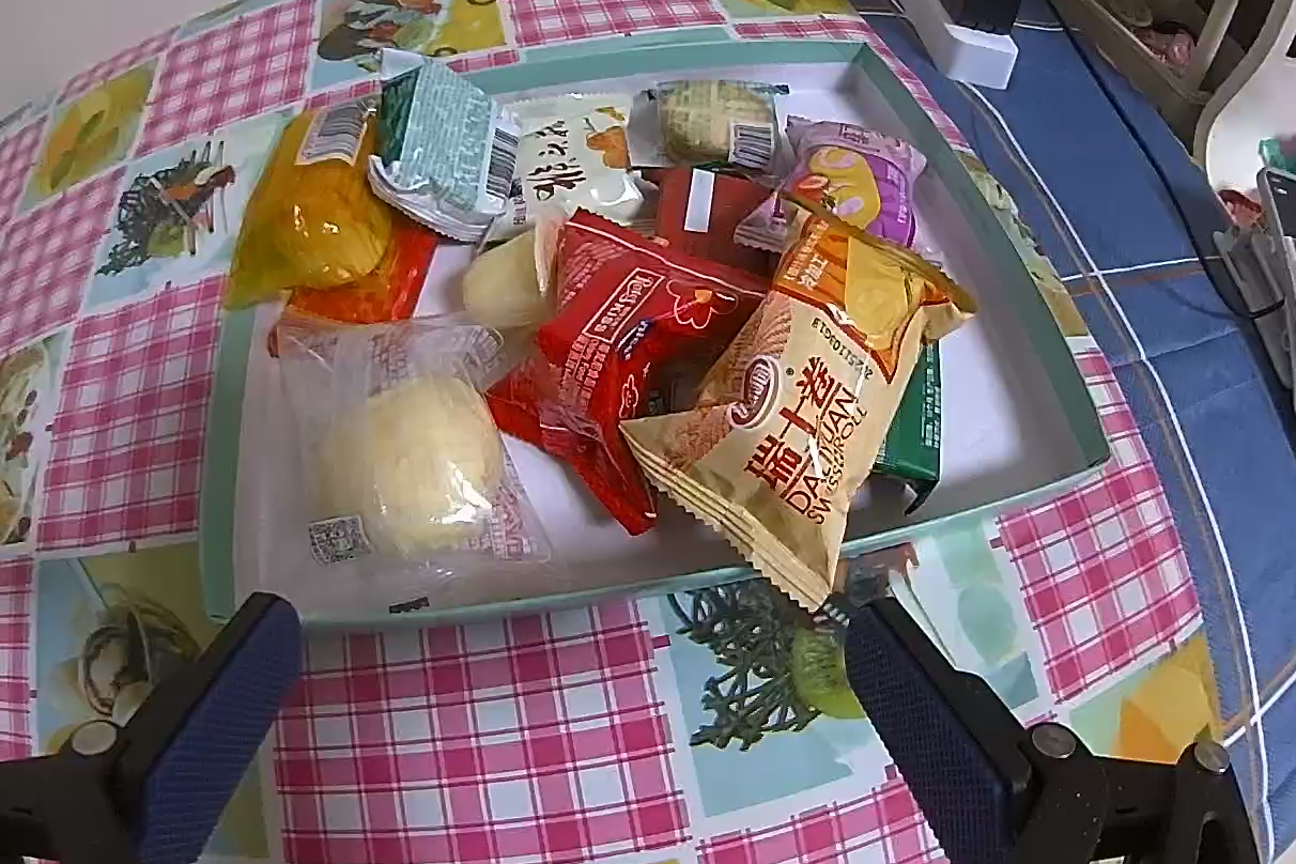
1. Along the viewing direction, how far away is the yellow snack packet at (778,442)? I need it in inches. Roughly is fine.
6 inches
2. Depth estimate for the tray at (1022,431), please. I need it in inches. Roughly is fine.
8 inches
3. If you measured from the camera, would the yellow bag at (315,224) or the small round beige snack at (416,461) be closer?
The small round beige snack
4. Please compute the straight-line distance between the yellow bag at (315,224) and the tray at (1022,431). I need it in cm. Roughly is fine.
25 centimetres
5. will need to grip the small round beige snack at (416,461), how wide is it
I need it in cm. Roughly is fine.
5 centimetres
